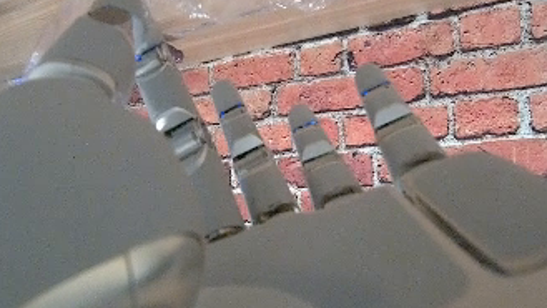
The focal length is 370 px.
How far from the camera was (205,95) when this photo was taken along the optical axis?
2.709ft

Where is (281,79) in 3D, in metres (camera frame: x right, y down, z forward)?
(0.013, -0.145, 0.774)

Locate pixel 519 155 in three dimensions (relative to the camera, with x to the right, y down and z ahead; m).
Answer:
(0.403, -0.001, 0.678)

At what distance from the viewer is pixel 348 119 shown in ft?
2.45

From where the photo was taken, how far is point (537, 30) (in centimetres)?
65.2

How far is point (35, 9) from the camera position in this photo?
1.188 ft

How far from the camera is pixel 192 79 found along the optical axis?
0.83 metres

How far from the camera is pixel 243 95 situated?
80.2cm

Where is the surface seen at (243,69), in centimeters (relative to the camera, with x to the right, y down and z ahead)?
(-6.9, -17.1, 79.6)

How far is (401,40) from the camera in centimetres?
70.6

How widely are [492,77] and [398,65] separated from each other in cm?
14.8

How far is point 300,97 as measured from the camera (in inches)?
30.22

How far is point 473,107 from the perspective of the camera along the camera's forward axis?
68.8 centimetres
